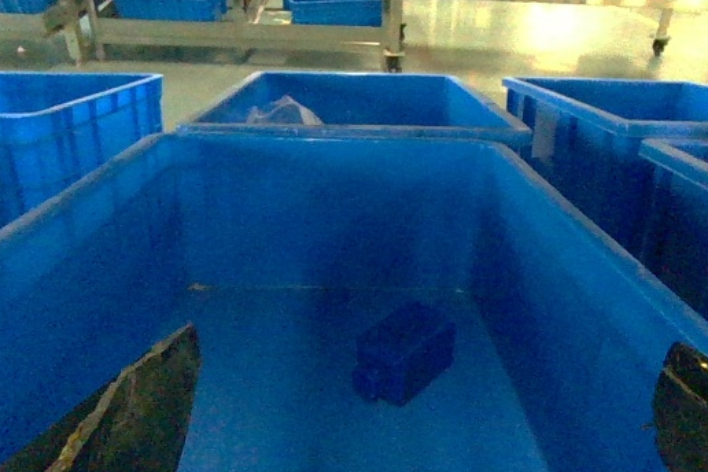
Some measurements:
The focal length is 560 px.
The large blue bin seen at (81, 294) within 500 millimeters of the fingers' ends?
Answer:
yep
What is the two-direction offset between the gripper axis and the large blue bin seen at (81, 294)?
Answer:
left by 197 millimeters / down by 138 millimeters
